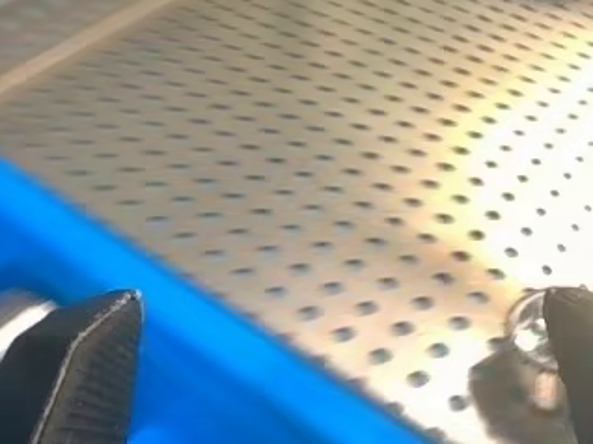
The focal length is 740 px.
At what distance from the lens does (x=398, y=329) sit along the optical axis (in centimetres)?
26.1

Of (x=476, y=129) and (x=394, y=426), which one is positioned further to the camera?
(x=476, y=129)

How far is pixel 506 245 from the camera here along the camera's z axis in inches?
11.60

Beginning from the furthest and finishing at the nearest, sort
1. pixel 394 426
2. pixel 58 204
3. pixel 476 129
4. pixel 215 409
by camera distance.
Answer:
1. pixel 476 129
2. pixel 58 204
3. pixel 215 409
4. pixel 394 426

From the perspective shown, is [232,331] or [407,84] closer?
[232,331]

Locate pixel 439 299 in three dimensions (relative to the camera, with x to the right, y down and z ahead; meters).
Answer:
(0.052, 0.029, 0.272)

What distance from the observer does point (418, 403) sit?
23.9cm

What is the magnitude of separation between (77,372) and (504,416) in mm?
190

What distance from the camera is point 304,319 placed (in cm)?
26.2

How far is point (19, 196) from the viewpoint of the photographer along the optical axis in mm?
211

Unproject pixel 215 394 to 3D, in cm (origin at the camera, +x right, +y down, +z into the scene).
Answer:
(-2.0, 4.3, 18.0)

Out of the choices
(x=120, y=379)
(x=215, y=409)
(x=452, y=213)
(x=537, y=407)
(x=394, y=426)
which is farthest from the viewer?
(x=452, y=213)

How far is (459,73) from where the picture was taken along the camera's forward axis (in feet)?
1.272

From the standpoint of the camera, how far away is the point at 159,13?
40.7 cm

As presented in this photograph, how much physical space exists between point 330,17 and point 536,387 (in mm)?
254

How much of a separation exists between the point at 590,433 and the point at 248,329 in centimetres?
9.9

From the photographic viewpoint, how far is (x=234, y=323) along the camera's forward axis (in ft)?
0.594

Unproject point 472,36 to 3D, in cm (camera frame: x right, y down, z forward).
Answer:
(9.7, -10.2, 41.1)

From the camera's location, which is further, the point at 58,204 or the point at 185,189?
the point at 185,189

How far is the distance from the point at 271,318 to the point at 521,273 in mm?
99

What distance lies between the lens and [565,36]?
1.393 ft

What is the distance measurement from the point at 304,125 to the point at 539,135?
111 millimetres

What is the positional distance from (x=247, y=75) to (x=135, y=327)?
282mm
